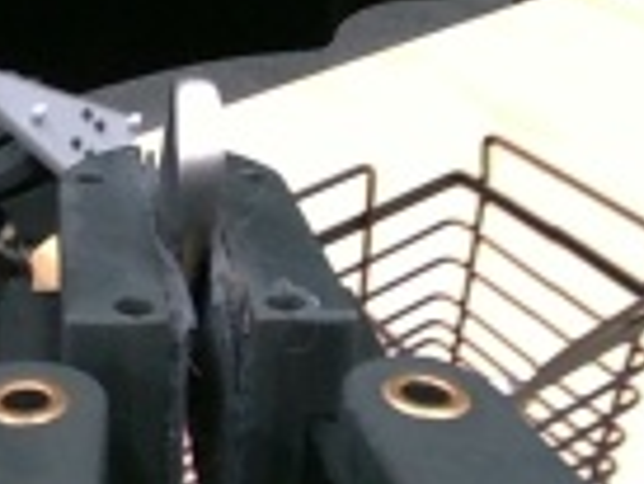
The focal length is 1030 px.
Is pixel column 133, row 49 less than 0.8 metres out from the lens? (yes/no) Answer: no
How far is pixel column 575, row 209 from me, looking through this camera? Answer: 0.547 metres
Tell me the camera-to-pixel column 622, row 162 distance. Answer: 0.583 metres
